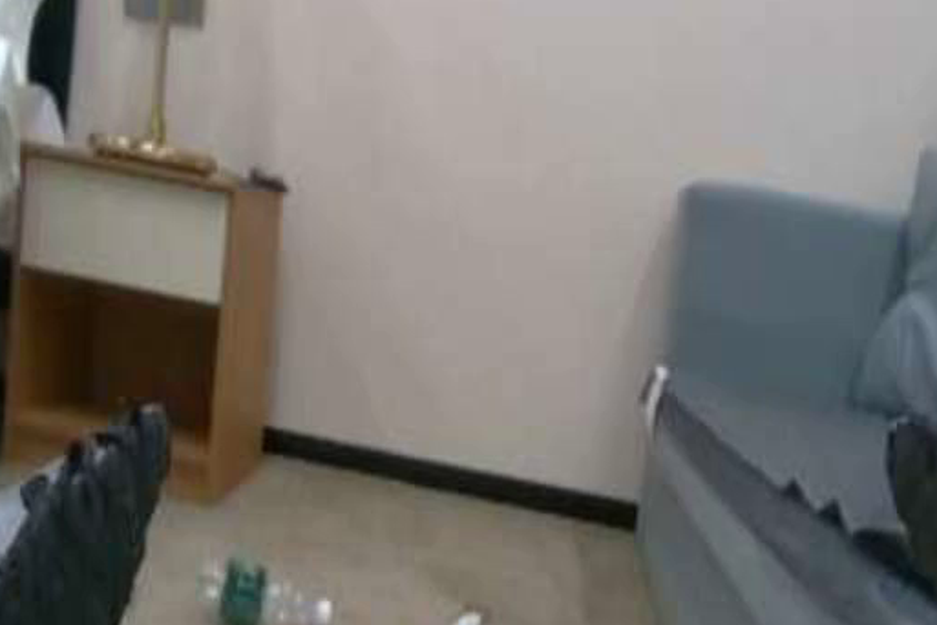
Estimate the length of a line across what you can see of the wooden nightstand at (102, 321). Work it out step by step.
Real span ≈ 48.8 cm
Opposite edges: (9, 314), (271, 335)
Span in the image = √((271 - 9)² + (335 - 314)²) = 263 px
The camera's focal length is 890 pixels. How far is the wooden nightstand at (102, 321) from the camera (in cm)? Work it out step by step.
Distance = focal length · real span / span in the image = 890 · 48.8 / 263 = 165.1 cm
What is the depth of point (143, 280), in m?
1.58
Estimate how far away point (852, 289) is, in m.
1.73
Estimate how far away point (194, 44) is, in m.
1.94
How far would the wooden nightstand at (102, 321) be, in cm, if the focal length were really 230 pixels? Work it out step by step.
Distance = focal length · real span / span in the image = 230 · 48.8 / 263 = 42.7 cm
